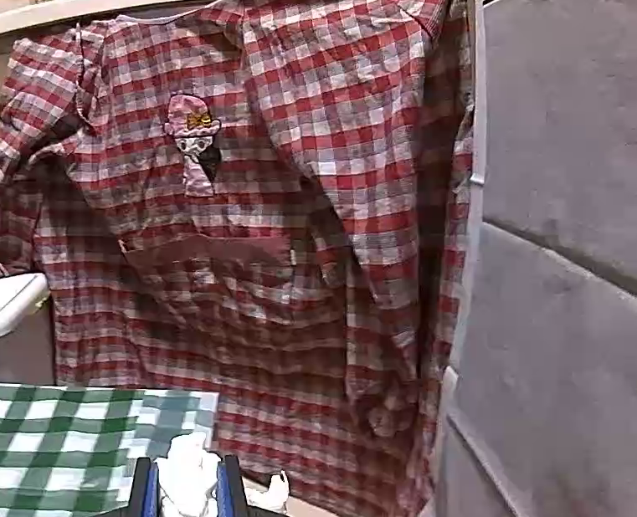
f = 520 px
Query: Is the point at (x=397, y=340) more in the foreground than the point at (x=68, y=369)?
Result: yes
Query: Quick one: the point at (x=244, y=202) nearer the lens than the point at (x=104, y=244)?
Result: yes
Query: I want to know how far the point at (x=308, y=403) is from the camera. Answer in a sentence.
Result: I'd estimate 75.1 centimeters.
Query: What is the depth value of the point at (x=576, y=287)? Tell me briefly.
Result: About 30.6 centimeters.
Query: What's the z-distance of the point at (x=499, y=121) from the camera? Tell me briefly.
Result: About 40.8 centimeters.
